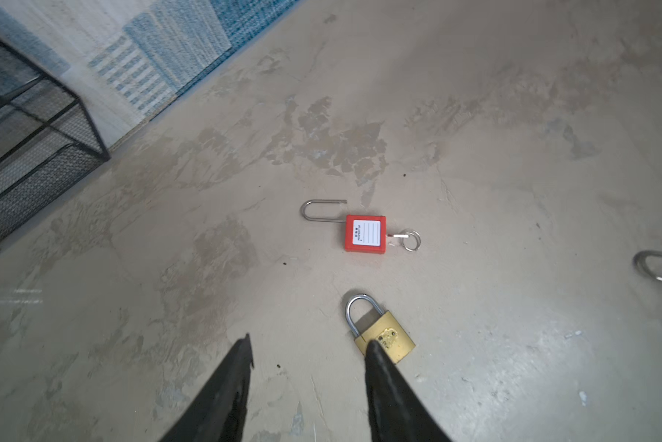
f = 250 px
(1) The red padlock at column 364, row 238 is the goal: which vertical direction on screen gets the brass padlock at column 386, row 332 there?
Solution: up
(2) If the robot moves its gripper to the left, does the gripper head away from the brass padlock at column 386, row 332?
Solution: yep
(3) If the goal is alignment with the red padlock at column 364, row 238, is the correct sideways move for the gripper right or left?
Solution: right
